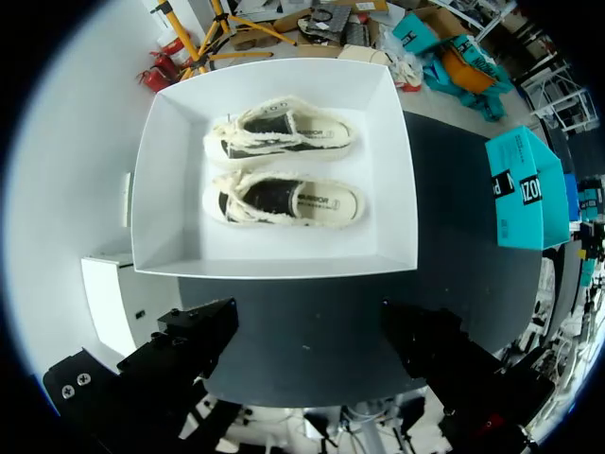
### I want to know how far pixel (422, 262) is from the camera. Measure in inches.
13.7 inches

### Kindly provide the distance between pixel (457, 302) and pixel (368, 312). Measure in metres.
0.232 metres

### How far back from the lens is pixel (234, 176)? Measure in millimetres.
264 millimetres

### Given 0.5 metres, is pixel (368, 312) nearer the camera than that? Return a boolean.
true

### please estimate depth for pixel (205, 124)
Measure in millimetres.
332 millimetres

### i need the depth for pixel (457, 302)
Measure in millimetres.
351 millimetres

